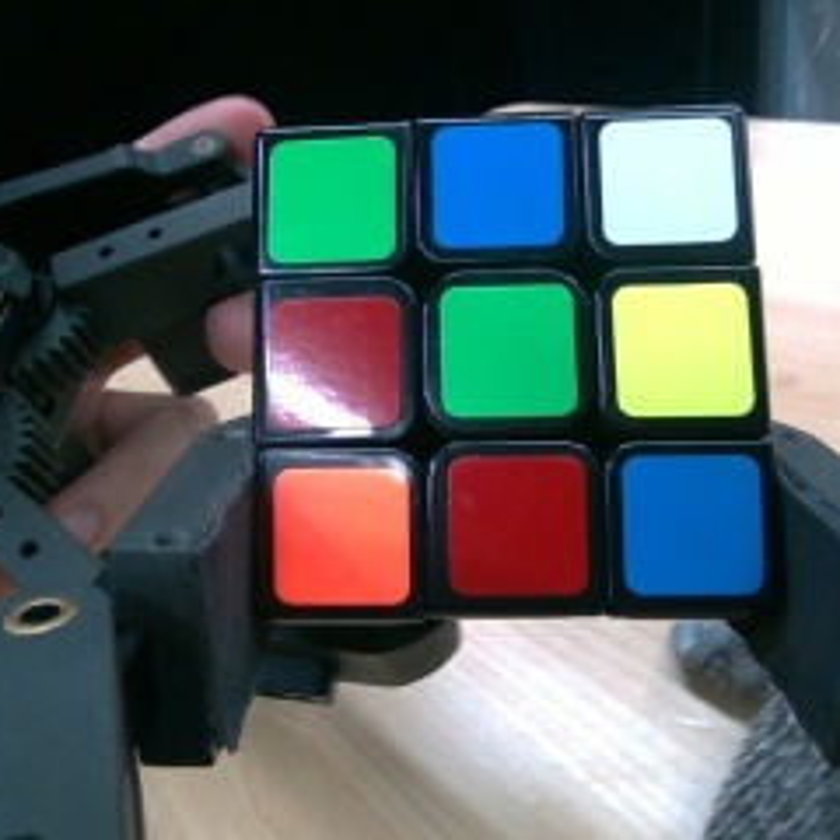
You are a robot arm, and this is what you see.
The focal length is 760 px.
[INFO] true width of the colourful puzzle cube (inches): 2.3
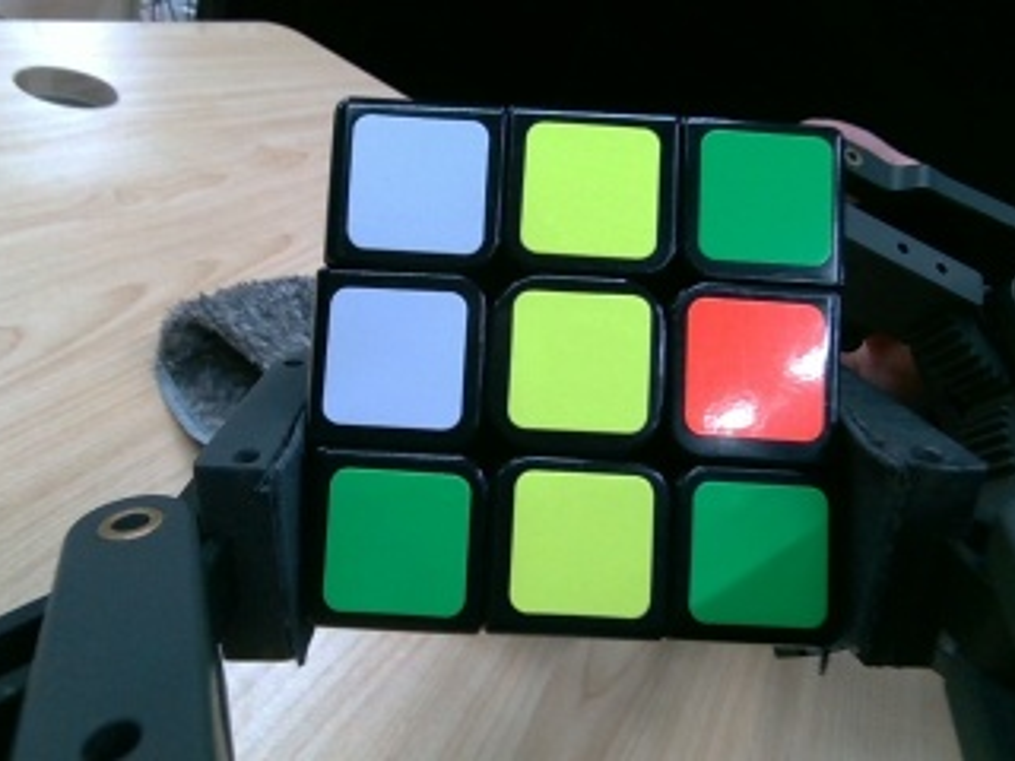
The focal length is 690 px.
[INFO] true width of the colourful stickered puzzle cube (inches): 2.5
